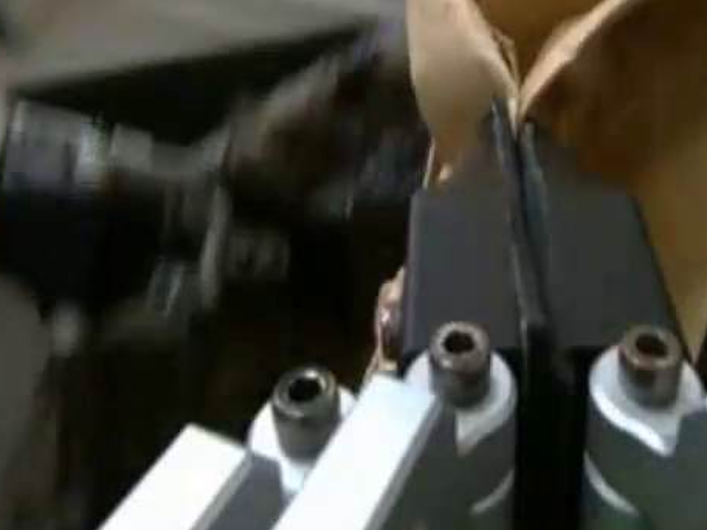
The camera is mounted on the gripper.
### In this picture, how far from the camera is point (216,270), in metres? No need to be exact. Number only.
0.24

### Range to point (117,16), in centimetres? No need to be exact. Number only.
74

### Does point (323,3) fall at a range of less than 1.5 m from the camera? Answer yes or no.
yes

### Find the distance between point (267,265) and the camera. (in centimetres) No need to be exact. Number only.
25

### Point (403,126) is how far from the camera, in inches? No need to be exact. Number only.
10

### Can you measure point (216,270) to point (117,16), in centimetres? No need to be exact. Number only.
56

